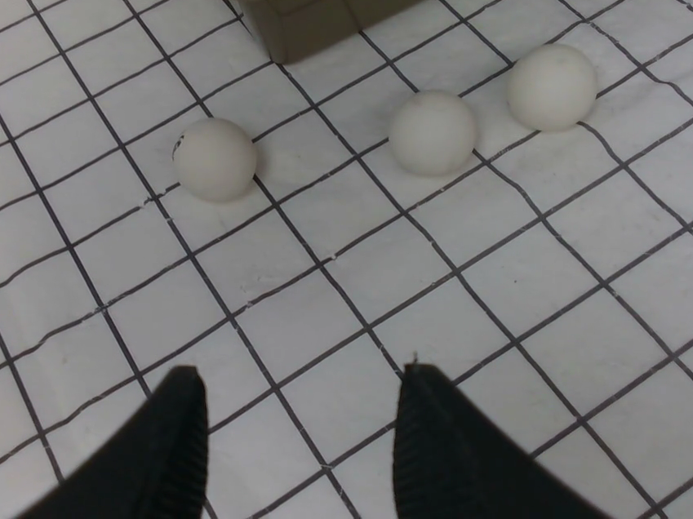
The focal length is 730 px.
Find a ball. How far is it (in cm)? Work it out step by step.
Pixel: (551, 91)
Edges: (508, 87), (597, 87)
Size in the image = 597 - 508 = 89 px
Actual size ≈ 4.0 cm
Depth = focal length × actual size / size in the image = 730 × 4.0 / 89 = 32.8 cm
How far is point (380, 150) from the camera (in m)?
0.366
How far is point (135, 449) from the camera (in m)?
0.088
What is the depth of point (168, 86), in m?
0.401
